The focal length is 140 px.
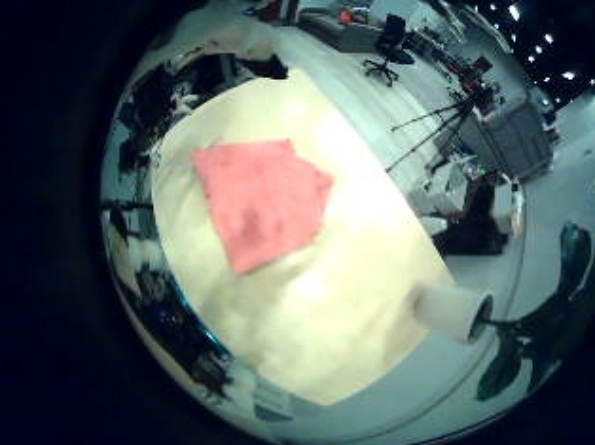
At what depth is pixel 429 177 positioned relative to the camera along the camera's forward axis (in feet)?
3.50

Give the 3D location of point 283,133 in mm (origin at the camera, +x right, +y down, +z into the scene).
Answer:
(-62, -267, 404)

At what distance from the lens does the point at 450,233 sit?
75.1 cm

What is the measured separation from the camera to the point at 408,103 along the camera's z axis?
1203 millimetres

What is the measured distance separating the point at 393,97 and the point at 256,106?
216.5 centimetres

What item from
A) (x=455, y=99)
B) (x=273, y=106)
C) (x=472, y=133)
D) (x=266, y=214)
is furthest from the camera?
(x=455, y=99)

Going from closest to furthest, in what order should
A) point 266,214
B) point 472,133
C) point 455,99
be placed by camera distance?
point 266,214
point 472,133
point 455,99

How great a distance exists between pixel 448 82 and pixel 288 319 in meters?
6.26

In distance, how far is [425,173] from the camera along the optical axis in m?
1.09

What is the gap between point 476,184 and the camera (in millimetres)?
565

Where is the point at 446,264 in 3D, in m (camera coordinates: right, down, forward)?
(1.295, 0.485, 0.823)

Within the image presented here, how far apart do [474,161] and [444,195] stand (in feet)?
2.71

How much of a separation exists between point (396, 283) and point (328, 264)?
222 millimetres

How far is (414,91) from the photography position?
1228 millimetres

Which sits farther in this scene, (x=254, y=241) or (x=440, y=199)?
(x=440, y=199)

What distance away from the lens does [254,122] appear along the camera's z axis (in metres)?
0.41

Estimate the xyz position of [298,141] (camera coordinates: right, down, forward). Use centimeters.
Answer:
(-1.2, -24.2, 39.9)

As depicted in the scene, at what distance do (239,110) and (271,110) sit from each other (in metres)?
0.12

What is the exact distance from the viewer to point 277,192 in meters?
0.35

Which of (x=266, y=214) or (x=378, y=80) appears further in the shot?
(x=378, y=80)

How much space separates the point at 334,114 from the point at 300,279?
20.98 inches

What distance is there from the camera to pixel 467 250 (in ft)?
2.07

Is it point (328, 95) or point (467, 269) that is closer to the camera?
point (467, 269)
